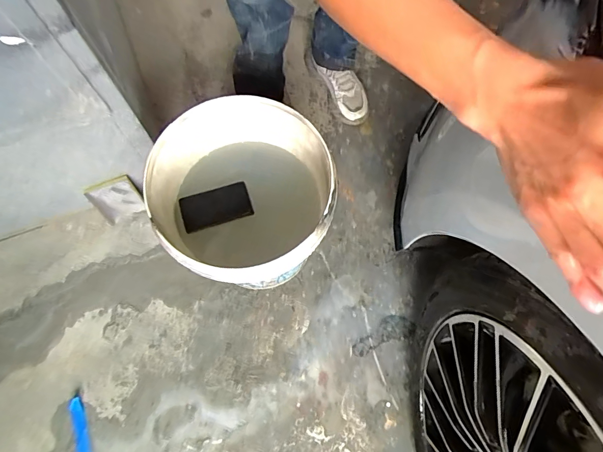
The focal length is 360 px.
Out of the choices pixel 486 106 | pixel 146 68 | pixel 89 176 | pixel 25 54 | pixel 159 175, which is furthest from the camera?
pixel 146 68

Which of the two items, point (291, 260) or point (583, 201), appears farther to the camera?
point (291, 260)

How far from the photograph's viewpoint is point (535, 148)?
0.224 metres

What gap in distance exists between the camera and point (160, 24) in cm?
102.2

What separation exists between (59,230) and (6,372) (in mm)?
320

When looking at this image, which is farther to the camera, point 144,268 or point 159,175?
point 144,268

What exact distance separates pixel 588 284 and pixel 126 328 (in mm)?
855

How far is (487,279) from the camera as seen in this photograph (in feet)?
1.572

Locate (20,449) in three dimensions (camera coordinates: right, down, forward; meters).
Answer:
(-0.577, 0.459, 0.747)

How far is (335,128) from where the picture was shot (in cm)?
97.5

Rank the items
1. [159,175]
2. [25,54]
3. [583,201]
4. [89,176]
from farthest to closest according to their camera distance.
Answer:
[89,176] > [159,175] > [25,54] > [583,201]

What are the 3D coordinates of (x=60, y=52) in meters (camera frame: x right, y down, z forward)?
(-0.326, -0.235, 0.493)

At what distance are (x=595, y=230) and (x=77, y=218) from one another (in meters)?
0.906

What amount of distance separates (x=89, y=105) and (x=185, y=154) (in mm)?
164

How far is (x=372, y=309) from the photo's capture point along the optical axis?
0.853 m

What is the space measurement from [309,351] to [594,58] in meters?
0.741

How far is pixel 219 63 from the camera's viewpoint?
1034 millimetres

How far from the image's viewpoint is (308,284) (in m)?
0.864

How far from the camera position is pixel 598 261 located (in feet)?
0.682

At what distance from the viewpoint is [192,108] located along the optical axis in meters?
0.584

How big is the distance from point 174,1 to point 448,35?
1067mm

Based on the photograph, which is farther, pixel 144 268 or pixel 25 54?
pixel 144 268

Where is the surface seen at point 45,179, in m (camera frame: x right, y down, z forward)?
(-0.473, -0.086, 0.673)
